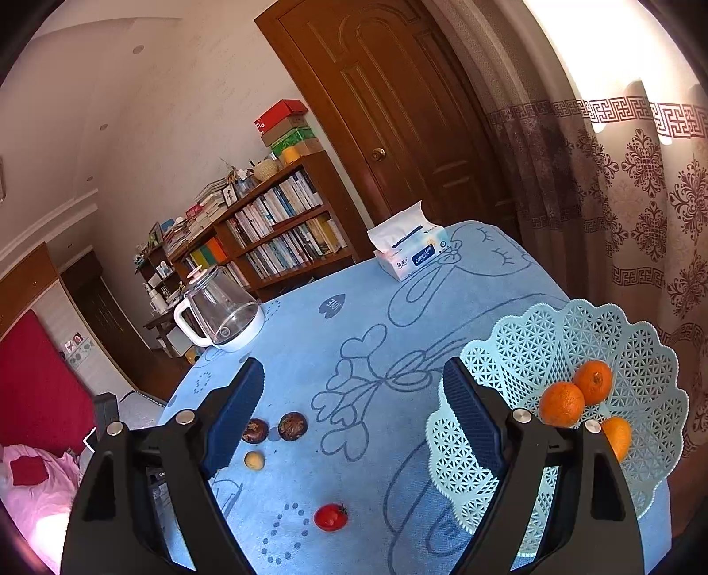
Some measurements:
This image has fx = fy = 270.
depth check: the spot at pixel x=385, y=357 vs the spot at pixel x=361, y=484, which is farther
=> spot at pixel x=385, y=357
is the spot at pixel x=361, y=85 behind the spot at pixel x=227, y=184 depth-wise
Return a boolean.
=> false
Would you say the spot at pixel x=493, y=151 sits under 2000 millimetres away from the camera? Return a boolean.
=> true
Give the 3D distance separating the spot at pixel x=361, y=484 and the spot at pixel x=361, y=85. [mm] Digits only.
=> 1463
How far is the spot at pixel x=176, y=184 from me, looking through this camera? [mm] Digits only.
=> 1763
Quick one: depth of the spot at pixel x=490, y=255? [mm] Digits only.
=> 403
